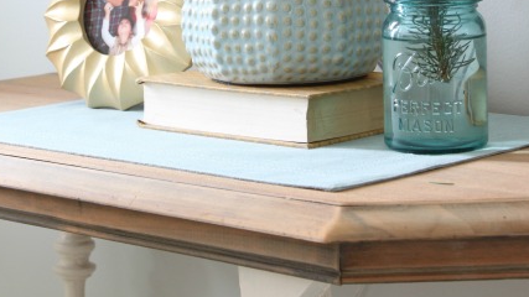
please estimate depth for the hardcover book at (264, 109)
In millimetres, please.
Roughly 1528 mm from the viewpoint.
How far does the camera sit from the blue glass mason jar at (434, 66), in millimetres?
The camera is 1466 mm from the blue glass mason jar at (434, 66).
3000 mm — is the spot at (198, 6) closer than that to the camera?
yes
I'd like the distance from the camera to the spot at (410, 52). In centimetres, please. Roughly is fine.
147 cm or so.
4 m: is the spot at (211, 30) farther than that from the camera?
no
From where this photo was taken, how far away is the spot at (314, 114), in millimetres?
It's 1506 mm away.
